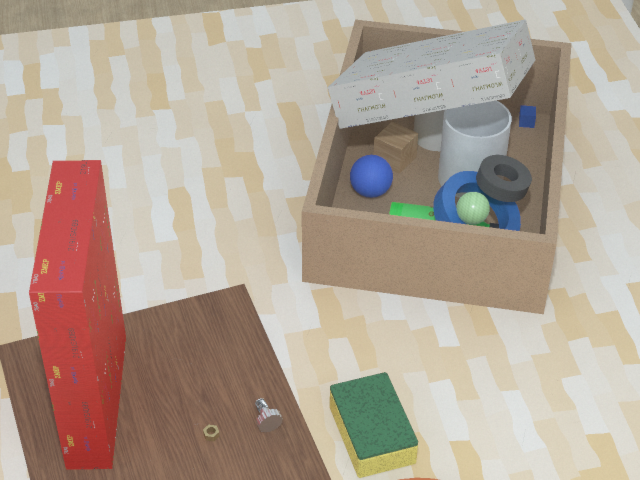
From where the picture was taken, the cube at pixel 527,116 is about 1.9 m away.
The z-distance from the camera to pixel 638,362 is 1.6 m.
The z-distance from the camera to the box at pixel 79,313 is 1.3 m.
The bolt at pixel 267,417 is at a depth of 1.5 m.
